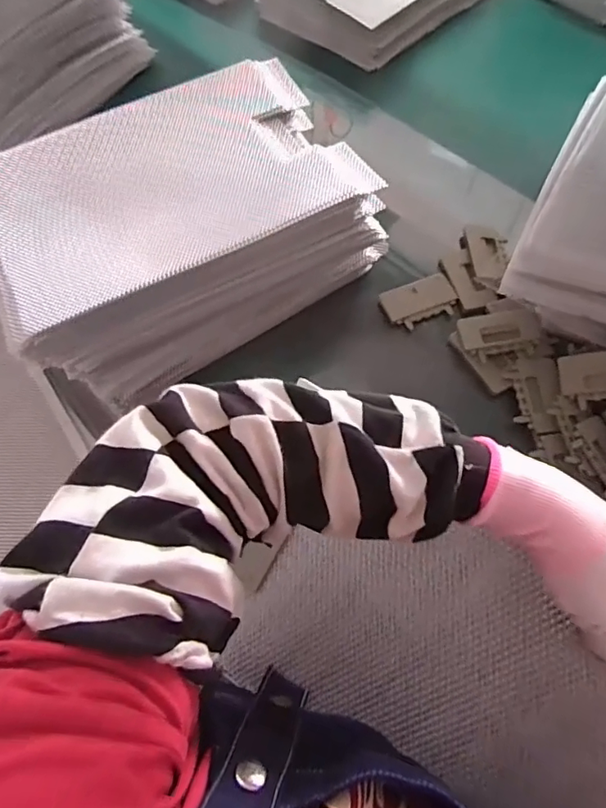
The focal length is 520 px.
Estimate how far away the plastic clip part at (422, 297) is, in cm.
61.7
